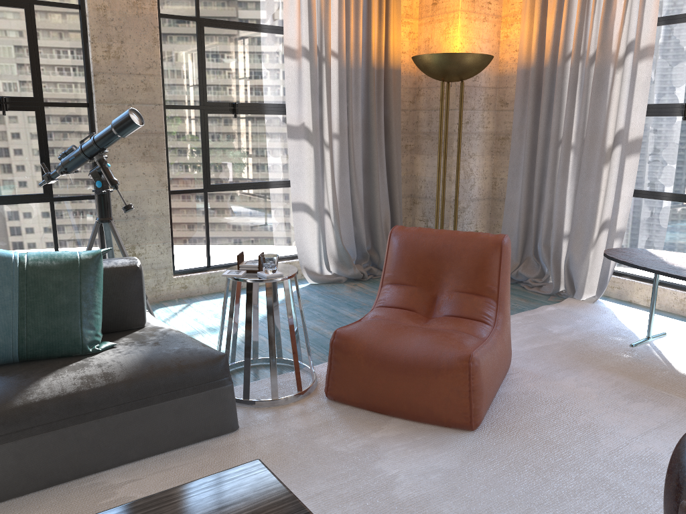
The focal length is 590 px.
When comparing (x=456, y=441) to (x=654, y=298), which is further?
(x=654, y=298)

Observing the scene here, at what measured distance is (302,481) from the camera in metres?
2.23

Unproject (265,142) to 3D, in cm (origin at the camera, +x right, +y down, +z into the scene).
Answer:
(-63, -93, 483)

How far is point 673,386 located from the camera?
3061 millimetres

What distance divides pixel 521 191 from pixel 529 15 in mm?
1419

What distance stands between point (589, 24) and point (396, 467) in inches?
145

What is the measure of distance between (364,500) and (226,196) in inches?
122

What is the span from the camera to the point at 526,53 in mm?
4884

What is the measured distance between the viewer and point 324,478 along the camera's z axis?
7.39 feet

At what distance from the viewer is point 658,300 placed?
14.4ft

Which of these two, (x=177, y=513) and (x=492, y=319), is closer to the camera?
(x=177, y=513)

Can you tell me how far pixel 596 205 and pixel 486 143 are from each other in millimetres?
1378

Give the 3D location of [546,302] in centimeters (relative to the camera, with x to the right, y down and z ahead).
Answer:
(155, 35, 453)

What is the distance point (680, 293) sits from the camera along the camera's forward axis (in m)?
4.24

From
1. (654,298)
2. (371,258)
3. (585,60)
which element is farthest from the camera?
(371,258)

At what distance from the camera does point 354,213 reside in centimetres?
506

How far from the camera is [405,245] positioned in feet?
10.6

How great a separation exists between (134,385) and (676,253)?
10.8 ft

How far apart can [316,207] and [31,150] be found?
210cm

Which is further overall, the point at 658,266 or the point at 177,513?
the point at 658,266

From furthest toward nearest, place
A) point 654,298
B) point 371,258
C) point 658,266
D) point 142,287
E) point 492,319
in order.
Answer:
point 371,258
point 654,298
point 658,266
point 492,319
point 142,287

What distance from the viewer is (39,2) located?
12.3 ft

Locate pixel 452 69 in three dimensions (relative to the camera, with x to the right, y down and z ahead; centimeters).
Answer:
(80, -137, 434)
